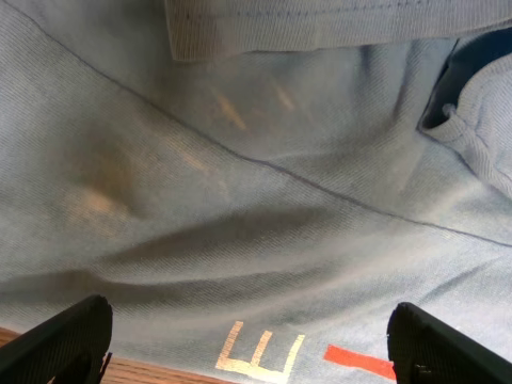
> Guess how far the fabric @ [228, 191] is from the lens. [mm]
Approx. 118 millimeters
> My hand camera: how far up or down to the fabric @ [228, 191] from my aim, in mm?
21 millimeters up
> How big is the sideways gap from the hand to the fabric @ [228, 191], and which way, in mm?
7 millimeters left
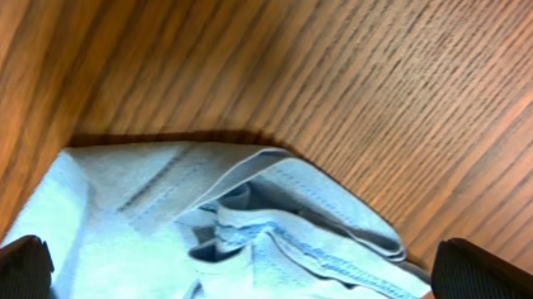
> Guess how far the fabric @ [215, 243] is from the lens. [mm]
Approx. 152 millimeters
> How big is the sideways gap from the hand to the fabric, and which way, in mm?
10 millimeters left
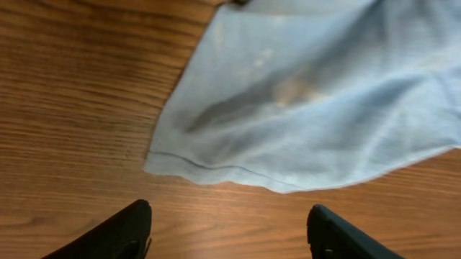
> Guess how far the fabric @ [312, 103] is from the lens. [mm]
Approx. 139 millimeters
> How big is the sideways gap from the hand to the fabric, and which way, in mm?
50 millimeters right
